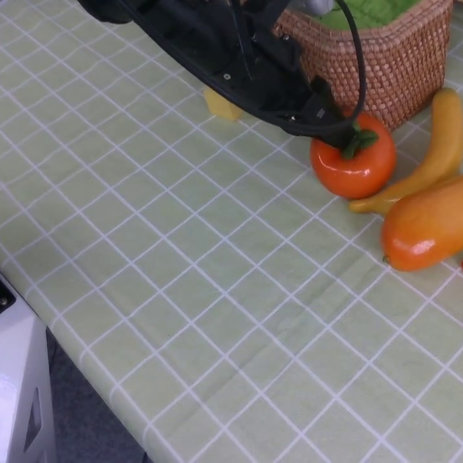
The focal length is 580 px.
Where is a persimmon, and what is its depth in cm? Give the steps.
Pixel: (355, 169)
Edge pixels: (318, 180), (392, 140)
Apparent span = √((392 - 318)² + (180 - 140)²) = 84 px
True span ≈ 8.0 cm
Distance from the camera = focal length · true span / apparent span = 580 · 8.0 / 84 = 55.2 cm
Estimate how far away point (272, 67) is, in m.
0.472
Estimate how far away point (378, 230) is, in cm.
56.6
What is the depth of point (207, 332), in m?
0.523
